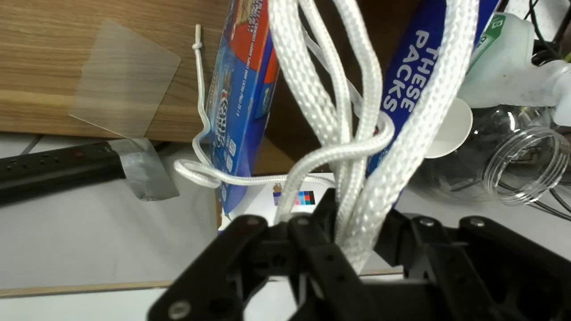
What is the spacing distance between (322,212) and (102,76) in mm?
376

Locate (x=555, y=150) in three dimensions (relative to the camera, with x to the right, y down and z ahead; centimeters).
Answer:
(38.7, -1.7, 47.3)

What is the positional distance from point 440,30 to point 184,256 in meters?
0.31

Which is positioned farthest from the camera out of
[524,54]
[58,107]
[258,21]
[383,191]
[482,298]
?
[58,107]

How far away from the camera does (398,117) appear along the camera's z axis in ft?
1.03

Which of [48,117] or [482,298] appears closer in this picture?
[482,298]

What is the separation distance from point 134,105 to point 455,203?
517 millimetres

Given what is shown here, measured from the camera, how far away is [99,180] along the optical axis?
39.1 centimetres

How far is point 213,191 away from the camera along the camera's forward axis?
42.6 centimetres

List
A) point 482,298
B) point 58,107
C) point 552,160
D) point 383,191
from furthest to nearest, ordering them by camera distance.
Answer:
point 552,160 → point 58,107 → point 383,191 → point 482,298

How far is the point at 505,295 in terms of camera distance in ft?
0.37

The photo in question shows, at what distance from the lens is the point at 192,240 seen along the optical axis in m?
0.34

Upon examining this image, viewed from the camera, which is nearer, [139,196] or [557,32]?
[139,196]

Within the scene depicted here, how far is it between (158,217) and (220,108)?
0.500 ft

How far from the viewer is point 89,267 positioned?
0.29 m

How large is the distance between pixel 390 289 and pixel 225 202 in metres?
0.20

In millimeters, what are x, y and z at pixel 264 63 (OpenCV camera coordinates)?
(-16, -68, 226)

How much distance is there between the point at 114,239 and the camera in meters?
0.33

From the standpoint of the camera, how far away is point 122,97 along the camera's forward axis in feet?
1.37

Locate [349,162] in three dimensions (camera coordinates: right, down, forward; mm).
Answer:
(28, 0, 148)

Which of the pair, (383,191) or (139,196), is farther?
(139,196)

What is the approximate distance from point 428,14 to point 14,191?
434 millimetres

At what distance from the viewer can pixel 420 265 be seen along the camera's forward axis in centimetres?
11.5
